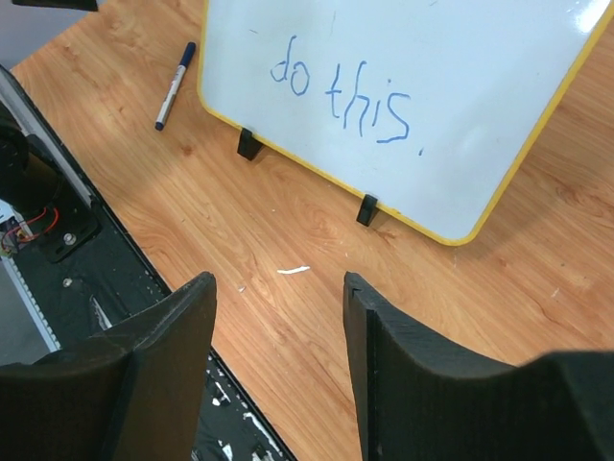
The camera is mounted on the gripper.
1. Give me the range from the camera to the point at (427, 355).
7.7 centimetres
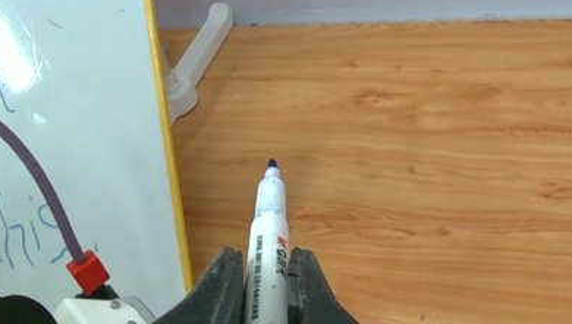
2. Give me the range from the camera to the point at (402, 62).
73.5 centimetres
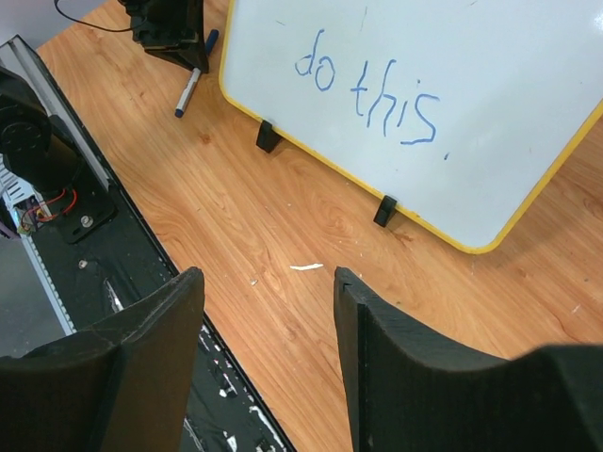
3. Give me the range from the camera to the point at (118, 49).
58.0 centimetres
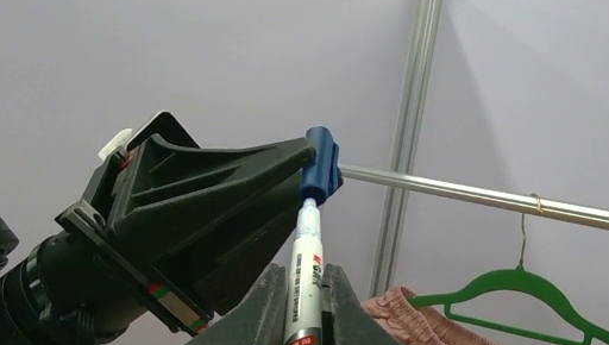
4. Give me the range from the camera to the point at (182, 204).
19.8 centimetres
